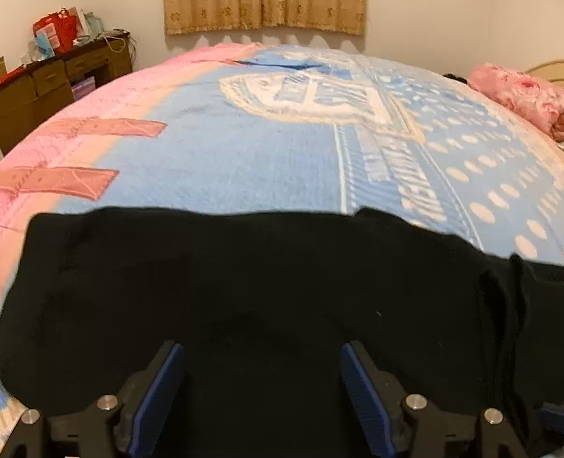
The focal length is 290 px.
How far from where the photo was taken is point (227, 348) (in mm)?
123

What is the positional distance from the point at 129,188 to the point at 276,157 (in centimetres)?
14.3

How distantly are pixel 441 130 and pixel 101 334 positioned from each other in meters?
0.514

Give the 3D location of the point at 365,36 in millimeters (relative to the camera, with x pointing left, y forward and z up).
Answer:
(-662, 1782, 1508)

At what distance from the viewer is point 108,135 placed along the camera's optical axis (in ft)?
0.997

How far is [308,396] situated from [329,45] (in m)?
2.356

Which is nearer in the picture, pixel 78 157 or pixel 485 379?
pixel 485 379

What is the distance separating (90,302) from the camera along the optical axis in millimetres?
127

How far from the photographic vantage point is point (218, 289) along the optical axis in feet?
0.465

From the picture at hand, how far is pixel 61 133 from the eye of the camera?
0.979 feet

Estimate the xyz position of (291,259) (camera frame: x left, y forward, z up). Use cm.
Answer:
(-0.5, 15.9, -1.7)

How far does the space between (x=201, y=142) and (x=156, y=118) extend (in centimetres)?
10.7

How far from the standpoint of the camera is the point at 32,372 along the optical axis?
0.094 m

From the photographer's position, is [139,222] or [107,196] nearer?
[139,222]

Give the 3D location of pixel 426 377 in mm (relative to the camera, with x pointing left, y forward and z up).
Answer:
(-77, 121, -74)

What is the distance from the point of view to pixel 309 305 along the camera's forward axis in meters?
0.143

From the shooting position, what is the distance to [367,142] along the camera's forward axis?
1.062 feet

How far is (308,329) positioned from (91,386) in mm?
112

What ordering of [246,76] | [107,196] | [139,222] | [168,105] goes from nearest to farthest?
[139,222] < [107,196] < [168,105] < [246,76]

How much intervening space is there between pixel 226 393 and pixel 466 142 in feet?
1.588

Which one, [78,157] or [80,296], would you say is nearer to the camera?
[80,296]

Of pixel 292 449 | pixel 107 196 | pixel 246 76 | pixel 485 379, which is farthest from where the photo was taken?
pixel 246 76

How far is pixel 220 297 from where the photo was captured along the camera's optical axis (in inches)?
5.49
